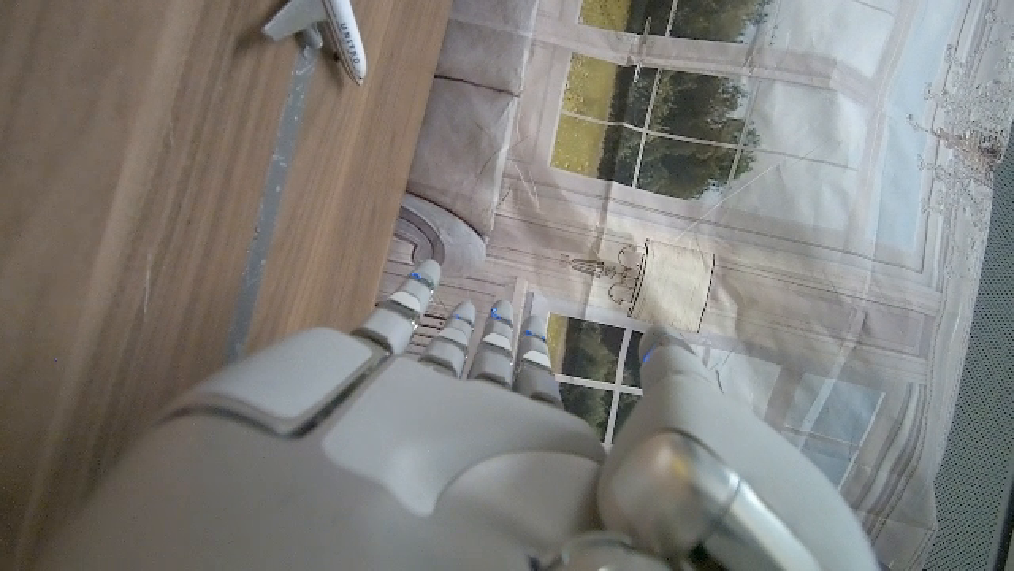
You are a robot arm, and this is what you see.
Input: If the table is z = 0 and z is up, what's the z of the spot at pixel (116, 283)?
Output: 0.000 m
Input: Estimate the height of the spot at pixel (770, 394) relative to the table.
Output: 0.596 m
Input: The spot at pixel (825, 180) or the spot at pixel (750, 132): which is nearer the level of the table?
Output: the spot at pixel (750, 132)
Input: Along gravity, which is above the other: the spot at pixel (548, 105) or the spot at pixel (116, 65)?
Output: the spot at pixel (548, 105)
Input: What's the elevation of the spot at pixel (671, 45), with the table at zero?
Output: 0.308 m
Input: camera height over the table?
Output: 0.151 m
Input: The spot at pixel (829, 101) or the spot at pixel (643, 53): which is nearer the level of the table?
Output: the spot at pixel (643, 53)
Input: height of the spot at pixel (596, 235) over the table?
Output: 0.276 m
